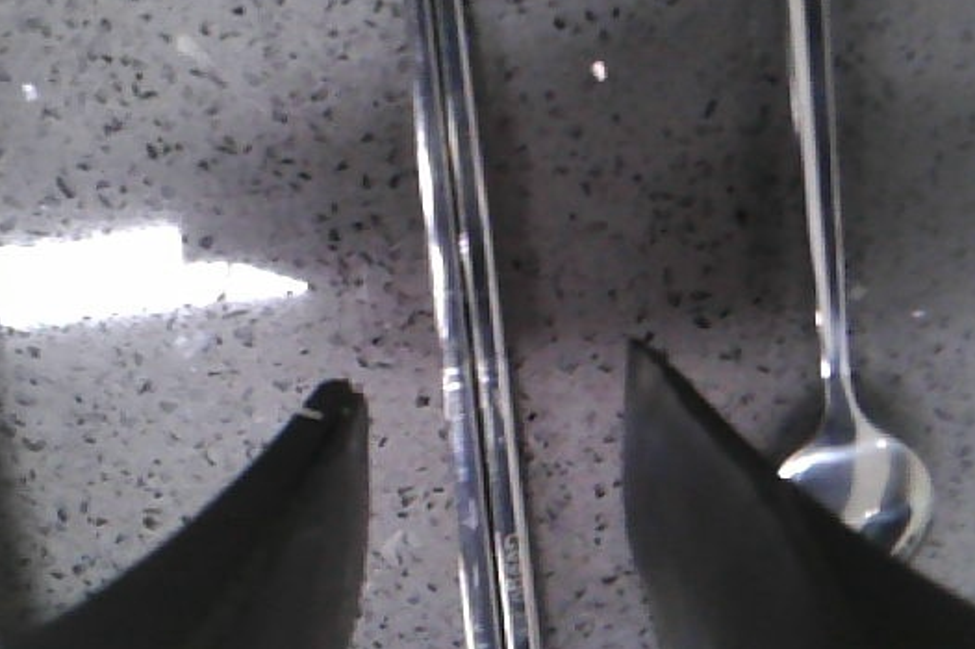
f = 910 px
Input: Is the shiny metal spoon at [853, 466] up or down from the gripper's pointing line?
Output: Down
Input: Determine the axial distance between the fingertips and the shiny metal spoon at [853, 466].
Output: Roughly 4.5 cm
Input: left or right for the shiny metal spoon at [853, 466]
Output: Right
